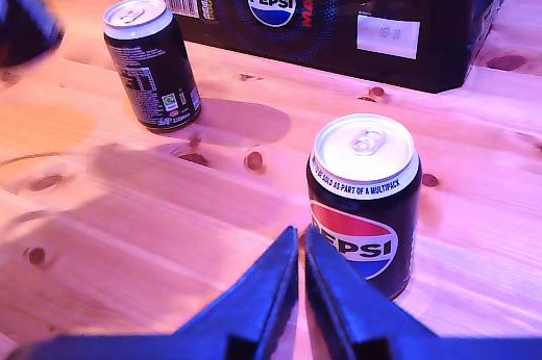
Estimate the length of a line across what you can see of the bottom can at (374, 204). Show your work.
Real size: about 6.0 cm
Edge pixels: (309, 198), (417, 209)
Size in the image = sqrt((417 - 309)^2 + (209 - 198)^2) = 109 px
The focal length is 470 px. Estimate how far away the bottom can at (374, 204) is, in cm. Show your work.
Distance = focal length * real size / size in the image = 470 * 6.0 / 109 = 25.9 cm
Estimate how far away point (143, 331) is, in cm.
31.3
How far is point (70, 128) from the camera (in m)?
0.488
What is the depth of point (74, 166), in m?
0.442
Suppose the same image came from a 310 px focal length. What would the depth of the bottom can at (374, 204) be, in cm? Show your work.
Distance = focal length * real size / size in the image = 310 * 6.0 / 109 = 17.1 cm
